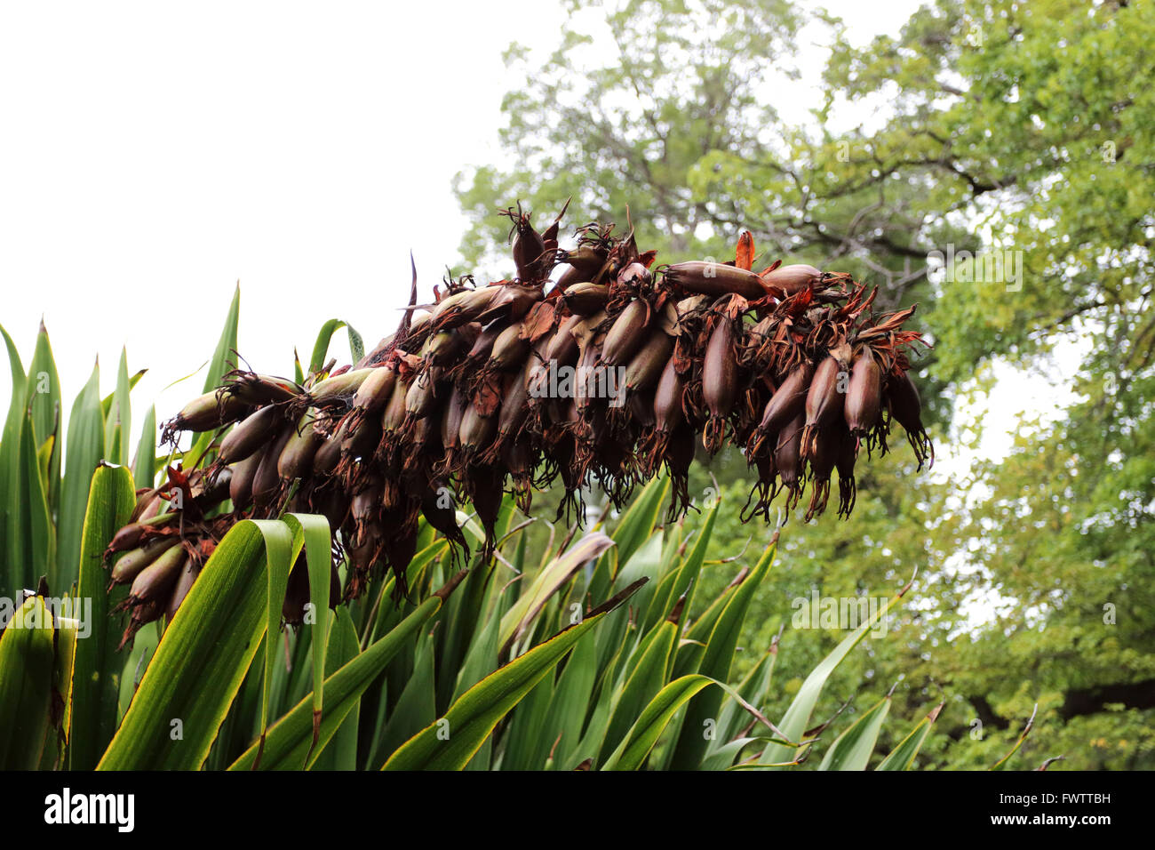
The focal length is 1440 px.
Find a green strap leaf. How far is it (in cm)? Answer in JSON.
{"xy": [97, 622], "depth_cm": 120.7}
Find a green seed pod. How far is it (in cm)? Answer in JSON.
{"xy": [716, 279], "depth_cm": 107.0}
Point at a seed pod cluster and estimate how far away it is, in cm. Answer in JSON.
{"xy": [542, 408], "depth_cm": 106.7}
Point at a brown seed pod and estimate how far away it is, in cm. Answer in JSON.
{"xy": [719, 383], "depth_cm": 100.4}
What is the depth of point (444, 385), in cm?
111.0
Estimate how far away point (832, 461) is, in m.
1.010
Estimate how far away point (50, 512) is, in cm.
157.7
